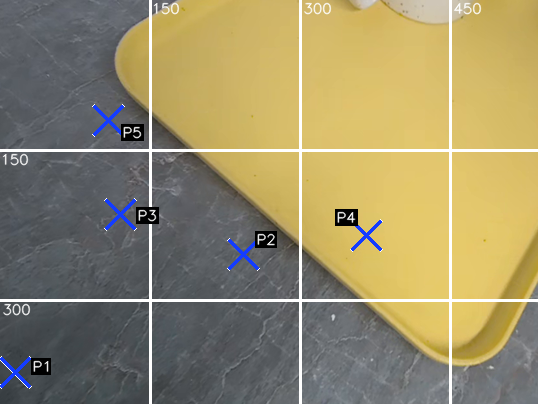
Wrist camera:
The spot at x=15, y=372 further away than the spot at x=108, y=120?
No.
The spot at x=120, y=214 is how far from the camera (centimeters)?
Roughly 25.0 cm.
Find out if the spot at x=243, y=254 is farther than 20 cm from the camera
Yes.
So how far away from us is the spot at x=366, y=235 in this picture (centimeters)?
Roughly 23.9 cm.
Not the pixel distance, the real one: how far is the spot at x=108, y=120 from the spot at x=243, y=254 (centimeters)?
Roughly 10.6 cm.
